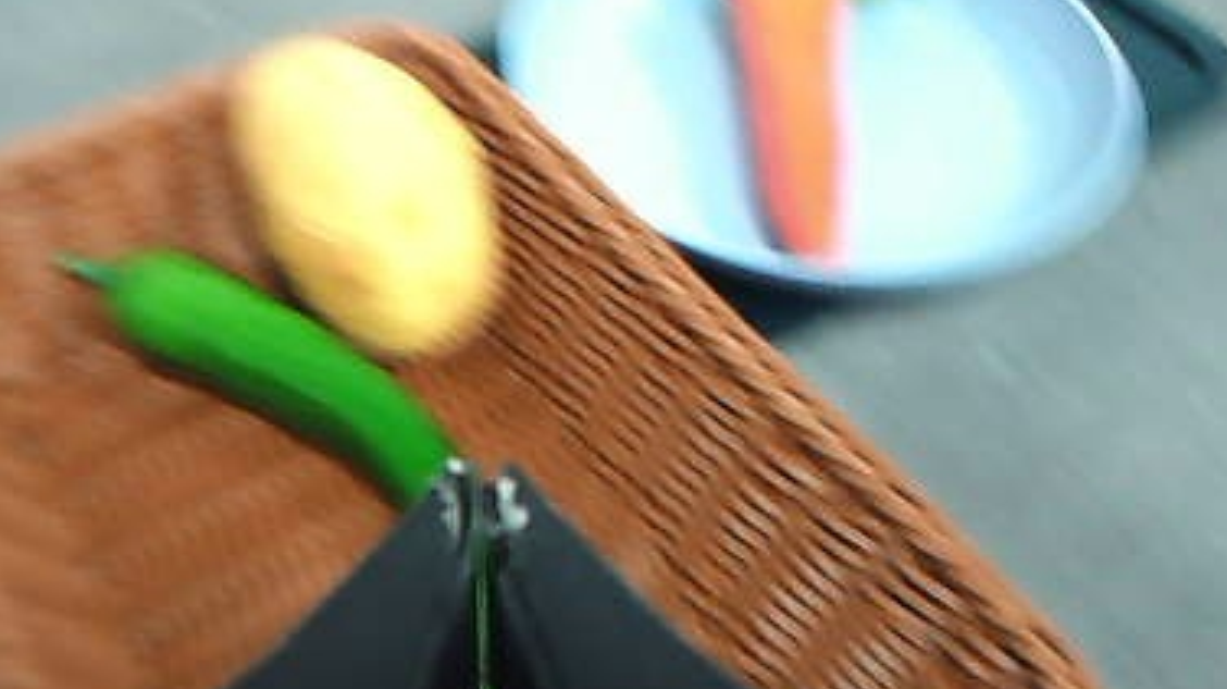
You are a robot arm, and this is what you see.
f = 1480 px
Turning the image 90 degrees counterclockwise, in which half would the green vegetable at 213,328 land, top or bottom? Bottom.
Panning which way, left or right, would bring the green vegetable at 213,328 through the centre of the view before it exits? Left.
